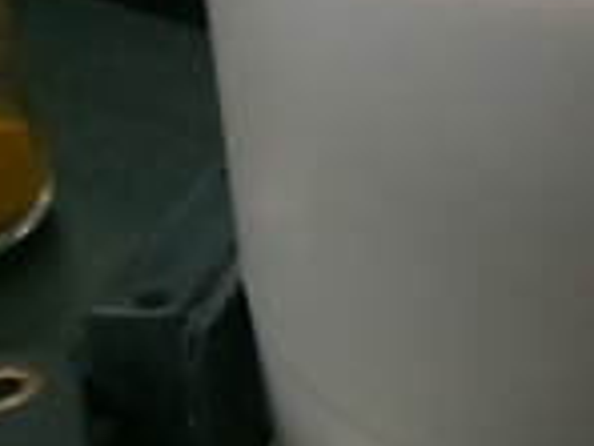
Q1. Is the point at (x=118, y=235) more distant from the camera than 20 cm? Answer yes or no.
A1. Yes.

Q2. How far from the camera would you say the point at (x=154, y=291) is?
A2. Roughly 7.6 cm.

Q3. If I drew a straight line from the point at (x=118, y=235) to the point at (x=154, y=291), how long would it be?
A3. Roughly 23.2 cm.

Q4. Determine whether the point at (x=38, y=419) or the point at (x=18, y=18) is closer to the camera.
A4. The point at (x=38, y=419).

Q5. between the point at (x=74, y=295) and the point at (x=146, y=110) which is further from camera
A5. The point at (x=146, y=110).

